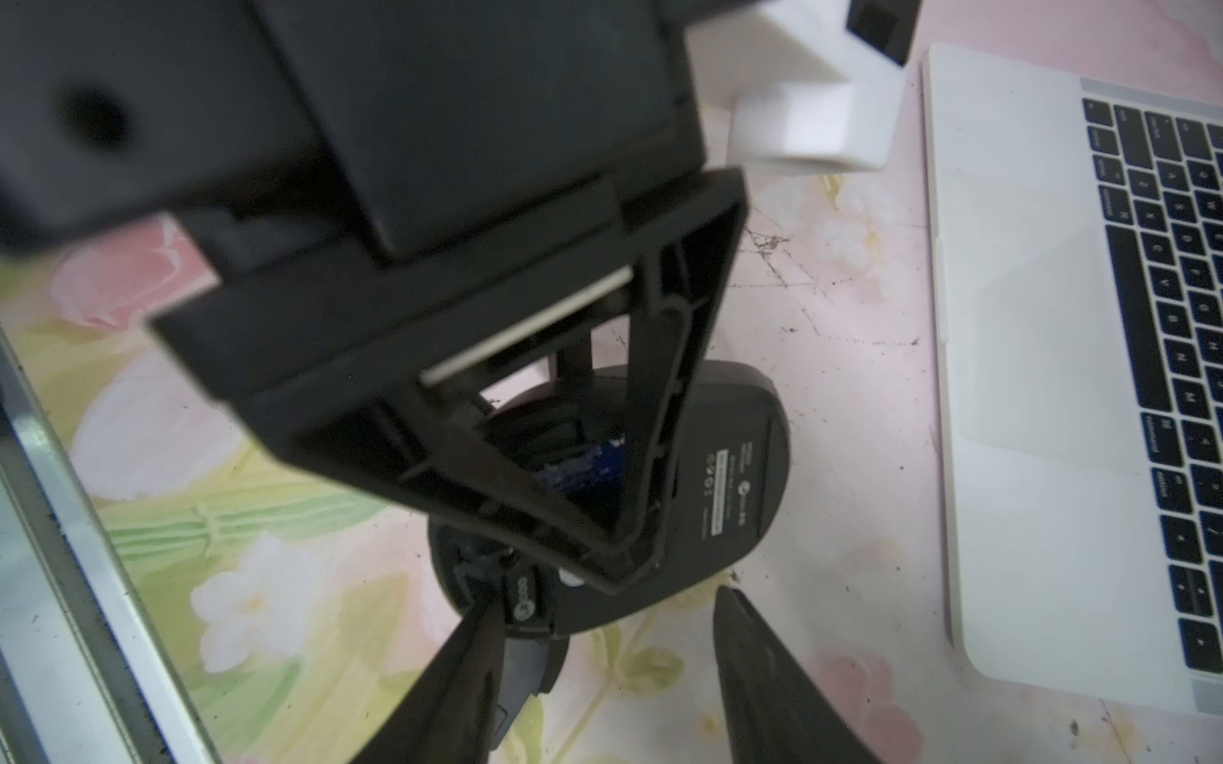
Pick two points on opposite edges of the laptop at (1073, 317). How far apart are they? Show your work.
Actual size: about 31.0 cm
Edges: (1073, 74), (1073, 691)
Size in pixels = 691 - 74 = 617 px
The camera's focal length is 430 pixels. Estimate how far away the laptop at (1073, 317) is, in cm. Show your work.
Distance = focal length * actual size / size in pixels = 430 * 31.0 / 617 = 21.6 cm
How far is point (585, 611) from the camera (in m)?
0.10
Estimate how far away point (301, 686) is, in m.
0.15
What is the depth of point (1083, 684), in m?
0.17
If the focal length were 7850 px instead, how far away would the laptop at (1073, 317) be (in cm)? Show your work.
Distance = focal length * actual size / size in pixels = 7850 * 31.0 / 617 = 394.4 cm
